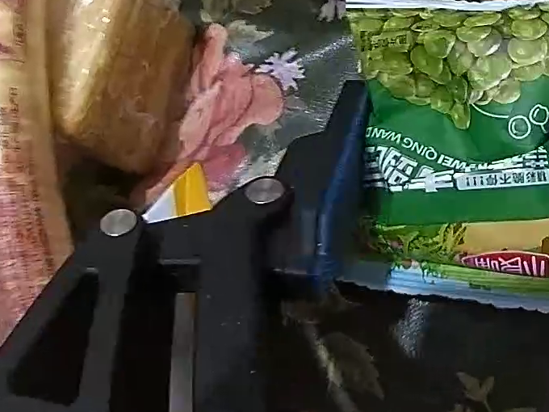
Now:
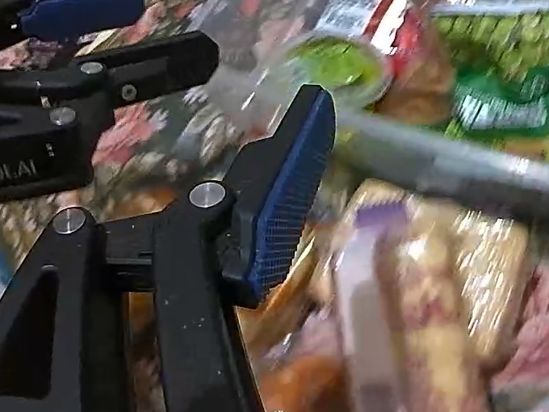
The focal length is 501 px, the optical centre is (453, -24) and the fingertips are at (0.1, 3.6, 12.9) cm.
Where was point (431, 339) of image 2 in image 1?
out of view
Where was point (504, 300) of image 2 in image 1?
[103, 47]
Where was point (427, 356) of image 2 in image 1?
out of view
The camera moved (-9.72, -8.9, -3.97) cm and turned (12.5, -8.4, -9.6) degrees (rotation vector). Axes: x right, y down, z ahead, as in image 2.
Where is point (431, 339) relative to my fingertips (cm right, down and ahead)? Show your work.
Match in image 1: out of view, so can't triangulate
Depth ~ 12.6 cm
Right of the camera ~ -0.7 cm
Down from the camera ~ 11.3 cm
Offset = (right, down, depth) - fingertips = (-0.7, 11.3, 12.6) - (0.1, 3.6, 12.9) = (-0.8, 7.7, -0.3) cm
Between the fingers? no
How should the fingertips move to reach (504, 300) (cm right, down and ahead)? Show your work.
Match in image 1: (103, 47)
Lens distortion: too large to triangulate
Depth ~ 15.1 cm
Right of the camera ~ 1.8 cm
Down from the camera ~ 11.6 cm
Offset = (right, down, depth) - fingertips = (1.8, 11.6, 15.1) - (0.1, 3.6, 12.9) = (1.7, 8.0, 2.2) cm
Between the fingers? no
